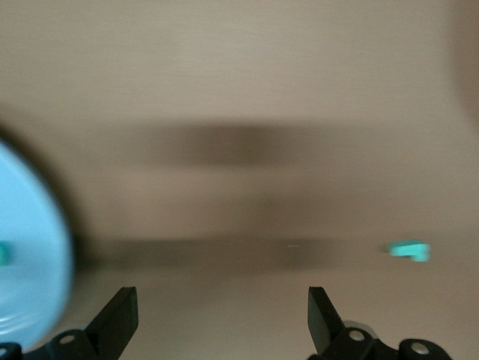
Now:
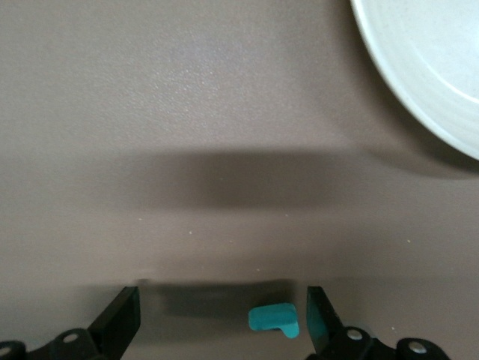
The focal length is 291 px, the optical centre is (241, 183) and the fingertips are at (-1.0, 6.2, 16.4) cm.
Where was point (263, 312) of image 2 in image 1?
[398, 245]
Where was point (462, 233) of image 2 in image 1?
out of view
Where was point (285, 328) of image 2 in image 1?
[412, 255]
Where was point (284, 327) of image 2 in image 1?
[413, 254]
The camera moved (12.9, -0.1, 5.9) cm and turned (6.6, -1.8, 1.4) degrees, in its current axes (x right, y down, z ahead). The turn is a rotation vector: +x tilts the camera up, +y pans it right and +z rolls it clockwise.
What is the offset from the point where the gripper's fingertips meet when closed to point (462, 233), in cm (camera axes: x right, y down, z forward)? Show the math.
In image 1: out of view, so can't triangulate
Estimated depth: about 15.2 cm
Right of the camera: about 11.7 cm
Down from the camera: about 2.7 cm
Offset = (right, down, depth) - fingertips = (11.7, 2.7, 15.2) - (-1.0, 6.2, 16.4) = (12.7, -3.5, -1.2) cm
Between the fingers? no
